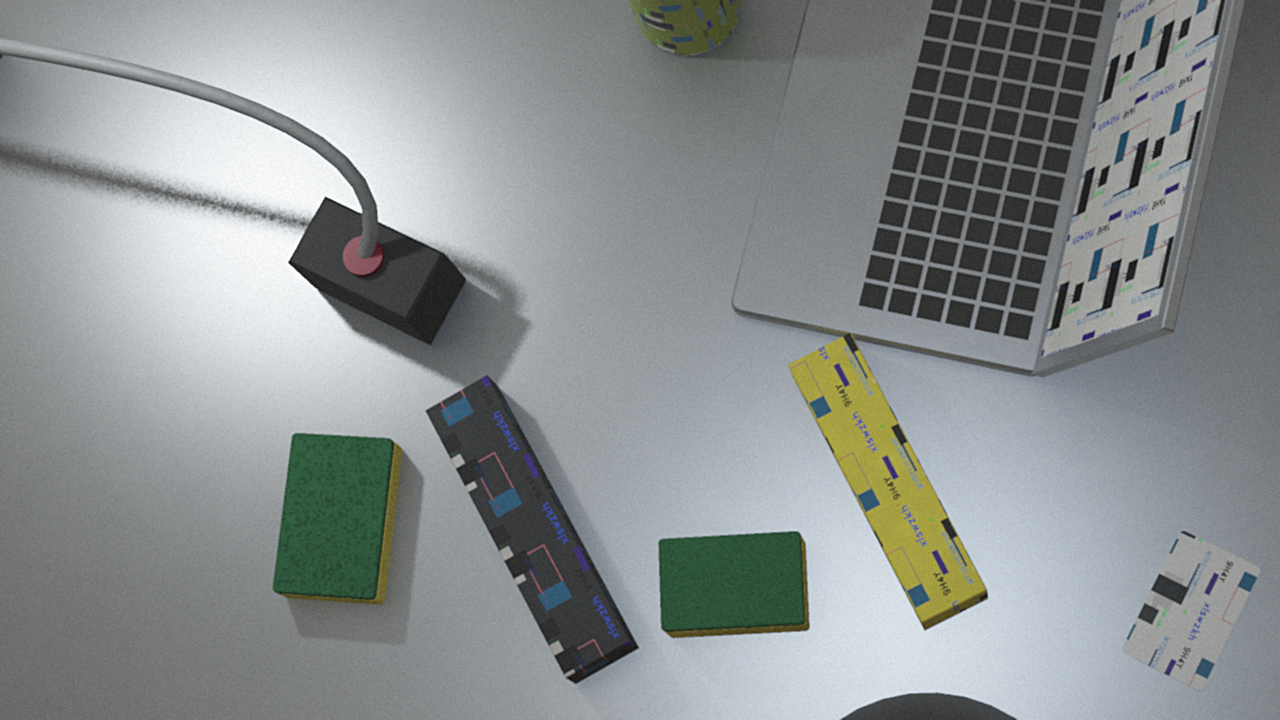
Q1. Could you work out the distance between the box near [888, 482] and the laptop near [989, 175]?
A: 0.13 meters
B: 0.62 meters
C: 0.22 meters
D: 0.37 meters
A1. C

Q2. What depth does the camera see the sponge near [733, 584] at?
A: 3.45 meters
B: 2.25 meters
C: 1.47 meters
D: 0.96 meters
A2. C

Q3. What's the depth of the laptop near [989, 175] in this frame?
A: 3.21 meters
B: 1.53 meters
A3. B

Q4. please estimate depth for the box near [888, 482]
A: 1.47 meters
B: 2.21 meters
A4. A

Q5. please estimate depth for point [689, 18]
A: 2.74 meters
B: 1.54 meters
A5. B

